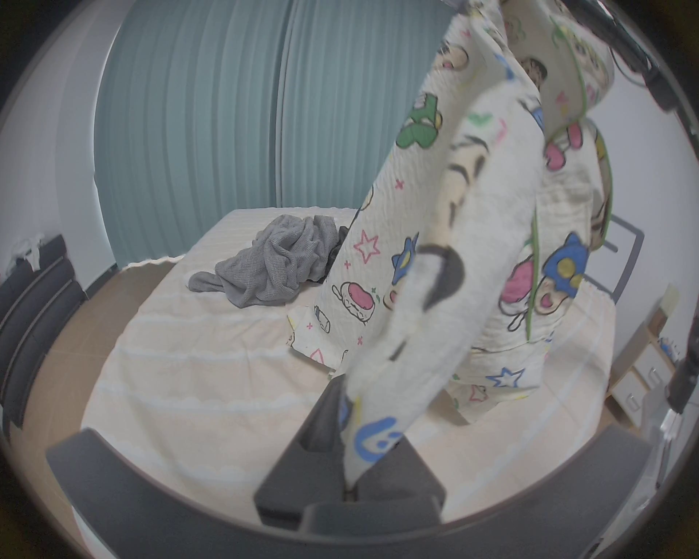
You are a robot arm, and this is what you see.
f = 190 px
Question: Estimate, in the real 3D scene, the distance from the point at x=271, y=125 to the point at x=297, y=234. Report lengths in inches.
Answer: Roughly 50.1in.

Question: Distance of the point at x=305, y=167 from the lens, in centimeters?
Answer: Depth: 128.0cm.

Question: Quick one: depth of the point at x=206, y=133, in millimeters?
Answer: The depth is 899mm.

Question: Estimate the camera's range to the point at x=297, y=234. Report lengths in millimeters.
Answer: It's roughly 346mm from the lens.

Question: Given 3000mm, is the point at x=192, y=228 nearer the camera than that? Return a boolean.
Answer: true

